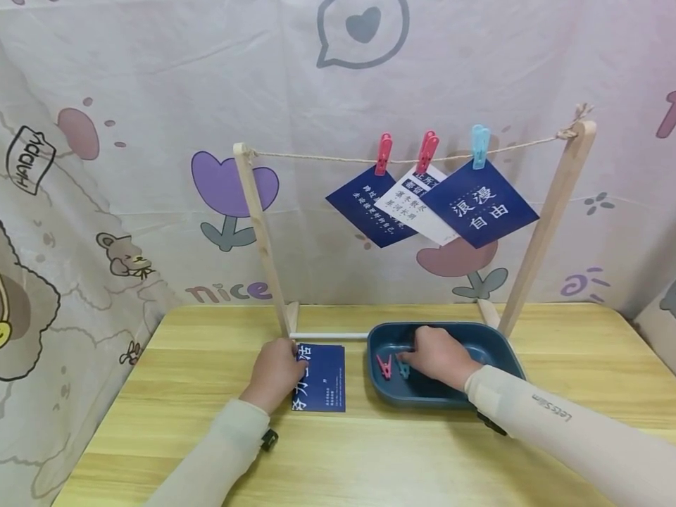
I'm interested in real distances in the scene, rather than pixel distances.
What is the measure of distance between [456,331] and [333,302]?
27.4cm

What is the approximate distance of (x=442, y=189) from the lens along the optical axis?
451 mm

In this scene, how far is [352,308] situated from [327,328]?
0.090m

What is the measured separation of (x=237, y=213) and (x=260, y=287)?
232 millimetres

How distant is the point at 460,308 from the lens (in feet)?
2.425

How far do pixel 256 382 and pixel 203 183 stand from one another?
0.372 m

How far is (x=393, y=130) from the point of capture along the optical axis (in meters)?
0.457

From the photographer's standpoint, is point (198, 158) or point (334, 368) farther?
point (334, 368)

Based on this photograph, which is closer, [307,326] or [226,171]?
[226,171]

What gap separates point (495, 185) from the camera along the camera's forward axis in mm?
445

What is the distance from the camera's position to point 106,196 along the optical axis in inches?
20.17

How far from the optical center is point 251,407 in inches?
18.13

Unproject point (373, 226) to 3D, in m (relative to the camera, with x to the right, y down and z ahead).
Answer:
(0.053, -0.046, 0.506)

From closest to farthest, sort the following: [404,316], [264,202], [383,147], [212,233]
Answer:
[383,147]
[264,202]
[212,233]
[404,316]

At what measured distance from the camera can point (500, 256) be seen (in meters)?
0.670

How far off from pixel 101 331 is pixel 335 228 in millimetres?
485

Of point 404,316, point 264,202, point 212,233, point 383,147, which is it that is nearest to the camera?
point 383,147

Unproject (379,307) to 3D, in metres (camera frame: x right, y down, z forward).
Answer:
(0.095, 0.139, 0.772)

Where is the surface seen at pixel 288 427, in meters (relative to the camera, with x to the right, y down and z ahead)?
(-0.083, 0.325, 0.543)

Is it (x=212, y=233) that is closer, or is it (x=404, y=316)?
(x=212, y=233)

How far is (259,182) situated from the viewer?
524 mm

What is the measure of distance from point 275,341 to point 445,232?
0.353 m

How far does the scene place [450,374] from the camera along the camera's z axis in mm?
505
